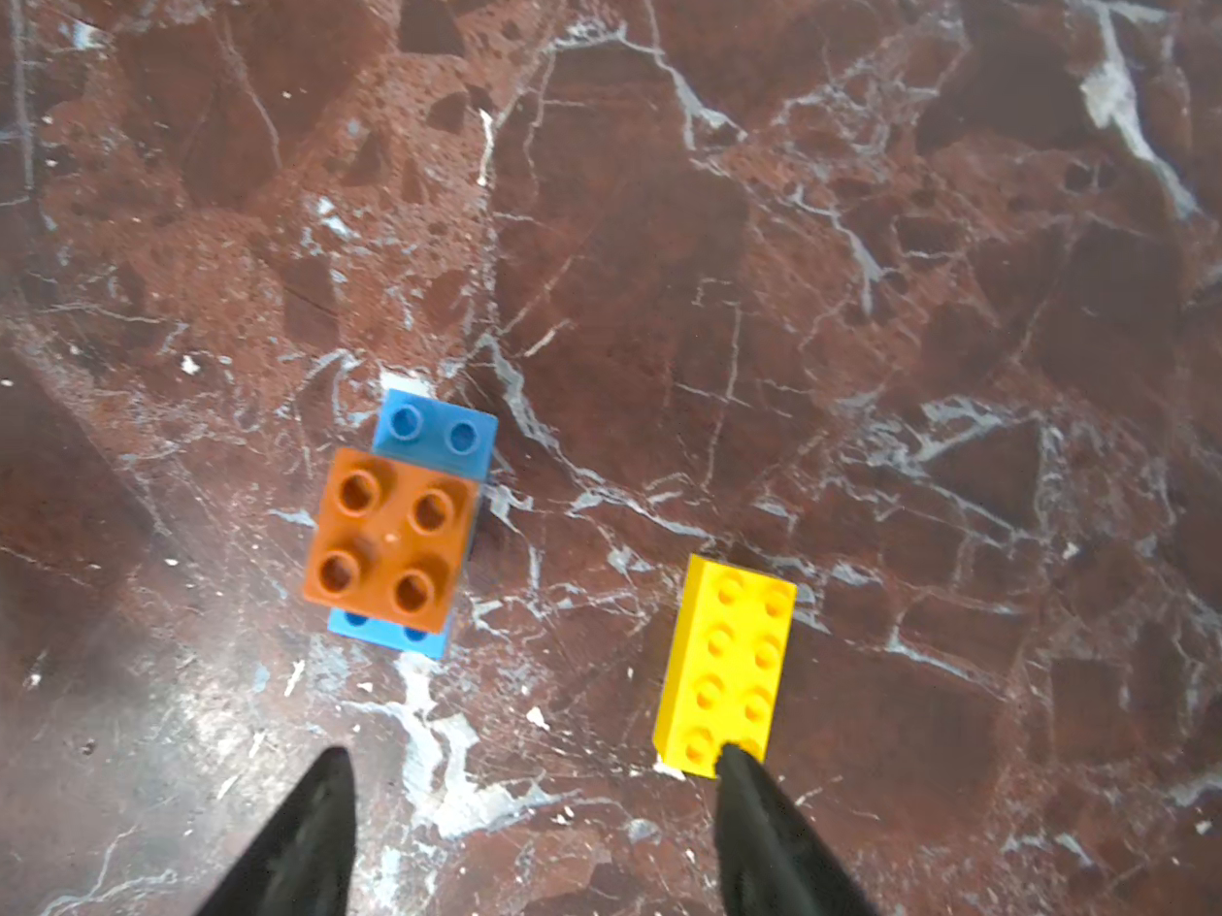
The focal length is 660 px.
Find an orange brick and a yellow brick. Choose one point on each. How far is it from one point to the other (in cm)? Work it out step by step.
Orange brick: pixel (393, 516), depth ≈ 14.2 cm
Yellow brick: pixel (737, 605), depth ≈ 21.8 cm
Gap across the image ≈ 10.6 cm
Depth gap = 21.8 − 14.2 = 7.6 cm
Distance = √(gap across the image² + depth gap²) = √(10.6² + 7.6²) = 13.0 cm
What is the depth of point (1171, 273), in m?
0.25
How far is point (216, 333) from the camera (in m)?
0.24
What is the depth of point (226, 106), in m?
0.24
